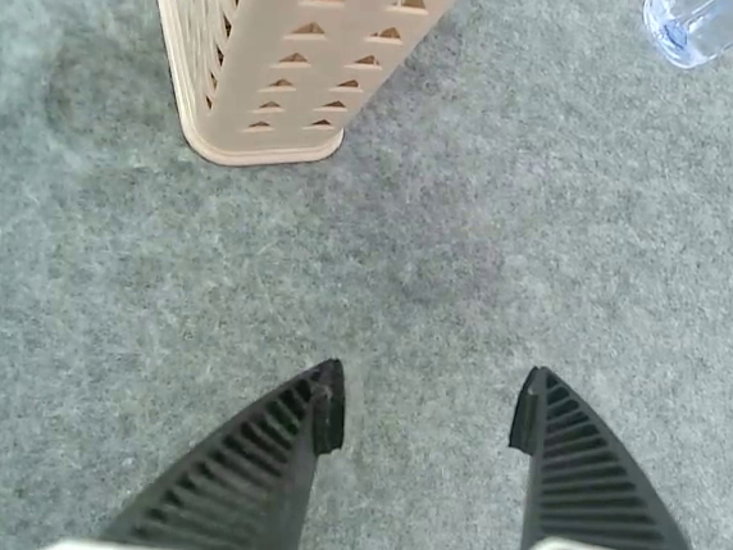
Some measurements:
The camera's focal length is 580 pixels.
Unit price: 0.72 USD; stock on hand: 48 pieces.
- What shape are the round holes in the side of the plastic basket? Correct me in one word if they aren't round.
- Triangular
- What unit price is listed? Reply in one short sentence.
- The listed unit price is 0.72 USD.
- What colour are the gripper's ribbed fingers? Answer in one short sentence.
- The gripper's fingers are black.
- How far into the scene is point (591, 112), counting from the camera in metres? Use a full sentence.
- The z-distance from the camera to point (591, 112) is 0.347 m.
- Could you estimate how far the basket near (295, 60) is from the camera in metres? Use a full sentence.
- The distance between the camera and the basket near (295, 60) comes out to 0.190 m.
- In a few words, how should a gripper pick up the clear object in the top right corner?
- Gently, with a light grip
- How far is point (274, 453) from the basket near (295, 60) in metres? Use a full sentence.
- The vector from point (274, 453) to the basket near (295, 60) has a length of 0.134 m.
